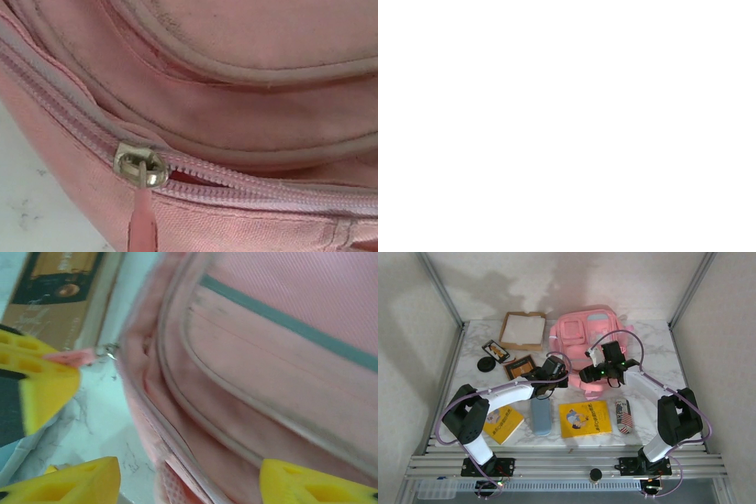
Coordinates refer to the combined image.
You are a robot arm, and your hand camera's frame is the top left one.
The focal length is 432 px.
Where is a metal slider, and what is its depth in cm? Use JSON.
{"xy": [142, 165], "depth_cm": 9.6}
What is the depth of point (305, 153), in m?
0.147
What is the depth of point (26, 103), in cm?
11.9
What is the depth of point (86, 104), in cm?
10.7
